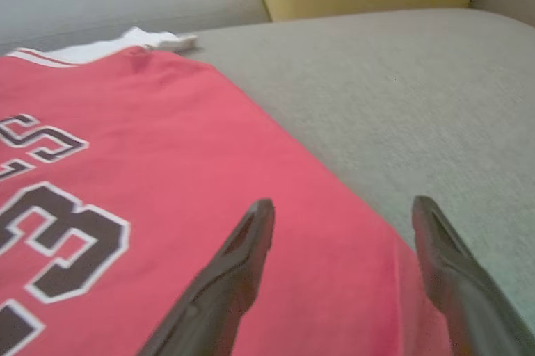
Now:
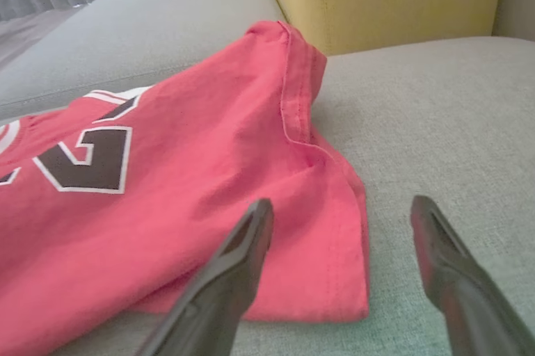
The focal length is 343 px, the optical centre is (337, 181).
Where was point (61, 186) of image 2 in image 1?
moved
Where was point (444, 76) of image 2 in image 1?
[417, 51]
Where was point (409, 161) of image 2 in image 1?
[374, 147]
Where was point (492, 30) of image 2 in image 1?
[469, 1]
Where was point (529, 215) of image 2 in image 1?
[497, 212]
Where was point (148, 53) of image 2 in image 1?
[91, 5]
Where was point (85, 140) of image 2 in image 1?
moved
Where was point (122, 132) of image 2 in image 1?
moved
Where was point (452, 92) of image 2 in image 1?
[424, 69]
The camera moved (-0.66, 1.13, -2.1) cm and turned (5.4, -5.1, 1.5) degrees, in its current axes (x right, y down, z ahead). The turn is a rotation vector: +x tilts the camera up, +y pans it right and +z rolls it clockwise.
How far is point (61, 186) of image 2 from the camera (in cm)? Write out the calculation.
In image 1: it moved, so can't triangulate
Depth ≈ 18.2 cm
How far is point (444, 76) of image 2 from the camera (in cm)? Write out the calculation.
In image 1: (417, 51)
Lens distortion: small
Without the rotation = (417, 51) rotated by (-5.4, 5.1, -1.5) degrees = (444, 82)
Parallax in y = 82 - 76 = 6 px, too small to triangulate
Depth ≈ 32.2 cm
